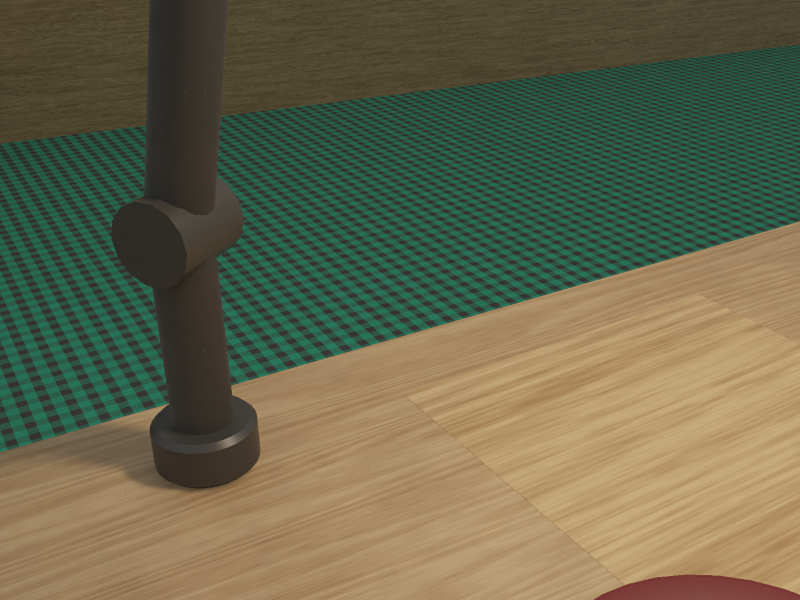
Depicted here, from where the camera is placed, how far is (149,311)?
2.284 metres

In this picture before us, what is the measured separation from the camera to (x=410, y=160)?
320.6 cm

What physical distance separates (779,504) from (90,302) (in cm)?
195.2

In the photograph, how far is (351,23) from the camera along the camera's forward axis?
3.744 m

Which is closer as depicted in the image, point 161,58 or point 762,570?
point 161,58

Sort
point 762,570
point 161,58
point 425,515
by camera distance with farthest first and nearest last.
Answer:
point 425,515, point 762,570, point 161,58

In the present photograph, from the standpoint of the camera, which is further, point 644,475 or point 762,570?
point 644,475

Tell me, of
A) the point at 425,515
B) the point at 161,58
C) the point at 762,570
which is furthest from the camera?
the point at 425,515

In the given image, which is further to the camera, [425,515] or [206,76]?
[425,515]

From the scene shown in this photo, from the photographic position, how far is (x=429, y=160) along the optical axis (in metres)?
3.202

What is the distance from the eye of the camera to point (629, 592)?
55.4 cm

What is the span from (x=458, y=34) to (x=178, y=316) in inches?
137.23

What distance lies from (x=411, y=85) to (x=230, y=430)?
3407 millimetres

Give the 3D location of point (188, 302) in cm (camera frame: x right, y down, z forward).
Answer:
(-13.1, 0.2, 61.9)

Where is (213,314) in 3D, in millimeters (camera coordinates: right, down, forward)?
(-119, 9, 633)

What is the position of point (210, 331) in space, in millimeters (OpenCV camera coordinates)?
(-121, 20, 635)

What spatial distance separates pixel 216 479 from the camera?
2.175ft

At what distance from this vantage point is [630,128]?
3.469m

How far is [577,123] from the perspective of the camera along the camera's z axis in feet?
11.595

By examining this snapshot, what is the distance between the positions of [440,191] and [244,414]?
2.309 m

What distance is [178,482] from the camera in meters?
0.665

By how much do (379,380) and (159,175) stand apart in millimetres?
278

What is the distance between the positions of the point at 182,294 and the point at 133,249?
0.041 meters
